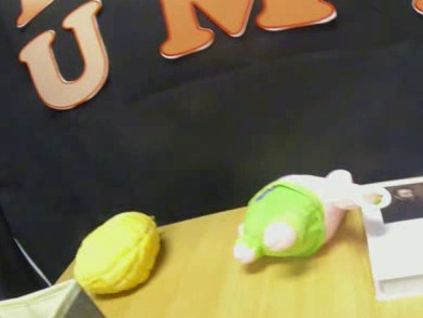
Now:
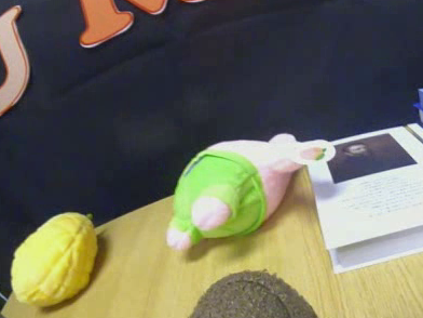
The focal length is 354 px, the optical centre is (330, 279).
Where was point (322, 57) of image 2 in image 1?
[383, 100]
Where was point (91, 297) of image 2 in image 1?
[149, 292]
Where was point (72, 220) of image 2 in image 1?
[140, 219]
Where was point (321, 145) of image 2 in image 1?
[378, 190]
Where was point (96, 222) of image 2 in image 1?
[157, 224]
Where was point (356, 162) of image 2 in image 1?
[404, 206]
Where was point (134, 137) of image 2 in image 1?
[200, 151]
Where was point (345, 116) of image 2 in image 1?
[396, 156]
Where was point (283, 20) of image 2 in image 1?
[352, 60]
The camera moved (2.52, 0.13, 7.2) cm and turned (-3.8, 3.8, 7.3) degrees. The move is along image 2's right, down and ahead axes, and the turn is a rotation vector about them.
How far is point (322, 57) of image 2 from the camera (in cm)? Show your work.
In image 1: (383, 100)
Lens distortion: too large to triangulate
Estimated depth ≈ 52.9 cm
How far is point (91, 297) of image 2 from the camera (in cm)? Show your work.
In image 1: (149, 292)
Lens distortion: too large to triangulate
Estimated depth ≈ 43.5 cm
